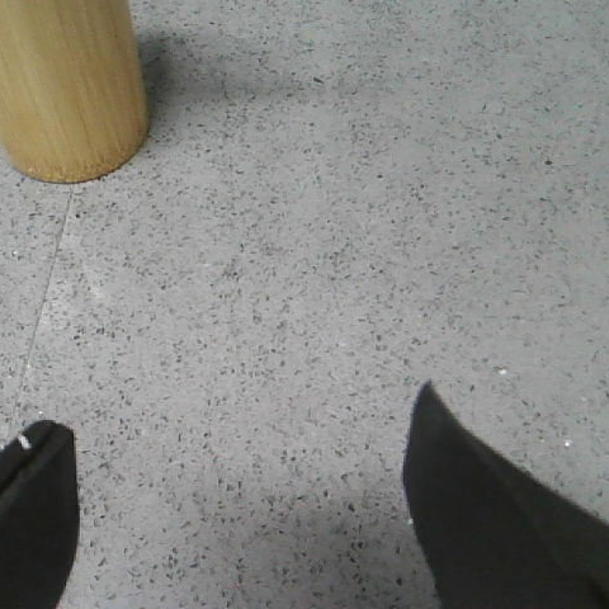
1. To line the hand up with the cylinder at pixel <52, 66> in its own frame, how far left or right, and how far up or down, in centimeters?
Left 7.5 centimeters, then up 6.6 centimeters
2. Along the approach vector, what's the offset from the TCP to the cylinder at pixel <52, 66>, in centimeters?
17.6 centimeters
